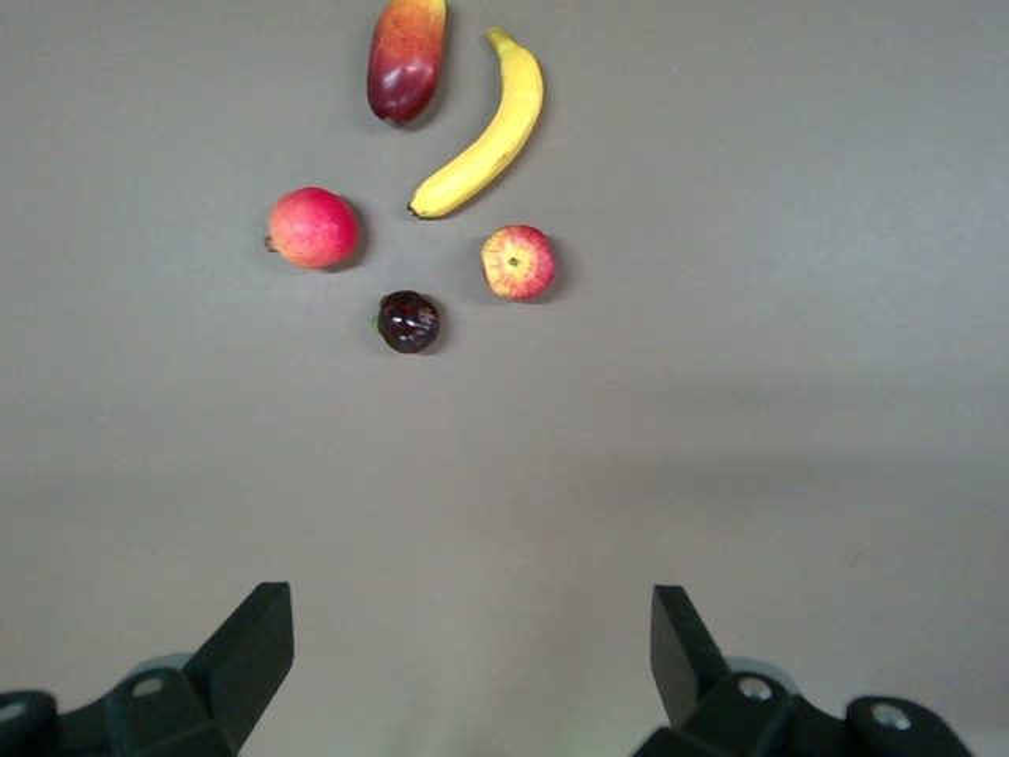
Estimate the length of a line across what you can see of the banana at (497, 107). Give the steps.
Actual span ≈ 16.4 cm
Edge pixels: (450, 212), (524, 48)
Span in the image = √((524 - 450)² + (212 - 48)²) = 180 px
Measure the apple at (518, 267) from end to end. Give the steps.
Actual span ≈ 6.7 cm
Edge pixels: (511, 226), (525, 299)
Span in the image = √((525 - 511)² + (299 - 226)²) = 74 px
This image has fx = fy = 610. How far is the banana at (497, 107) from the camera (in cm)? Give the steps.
Distance from the camera = focal length × actual span / span in the image = 610 × 16.4 / 180 = 55.6 cm
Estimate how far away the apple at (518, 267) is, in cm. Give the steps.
Distance from the camera = focal length × actual span / span in the image = 610 × 6.7 / 74 = 55.2 cm
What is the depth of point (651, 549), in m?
0.641
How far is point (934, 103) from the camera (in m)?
0.571
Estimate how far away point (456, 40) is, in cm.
58.8
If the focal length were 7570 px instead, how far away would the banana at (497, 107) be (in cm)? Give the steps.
Distance from the camera = focal length × actual span / span in the image = 7570 × 16.4 / 180 = 689.7 cm
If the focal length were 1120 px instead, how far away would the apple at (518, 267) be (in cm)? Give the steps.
Distance from the camera = focal length × actual span / span in the image = 1120 × 6.7 / 74 = 101.4 cm
